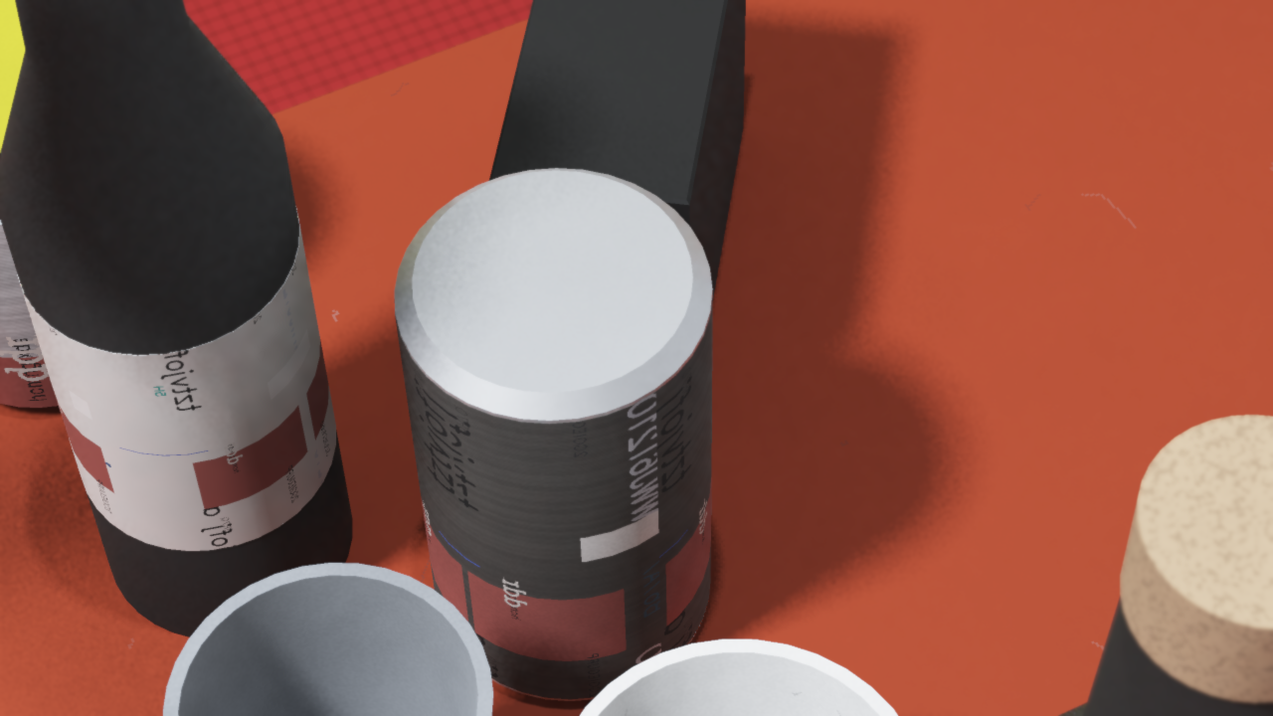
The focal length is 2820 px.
> Which one's further back, point x=1111, y=654 or point x=545, y=540?
point x=545, y=540
> Which one's further back, point x=17, y=627 or point x=551, y=275?
point x=17, y=627
> Which one's further back, point x=788, y=323 or the can near x=562, y=423?
point x=788, y=323
> Which one's further back, point x=363, y=414 or point x=598, y=351?
point x=363, y=414
> Roughly how far is point x=788, y=323 from point x=1111, y=654 in the actual scene in m?
~0.374 m
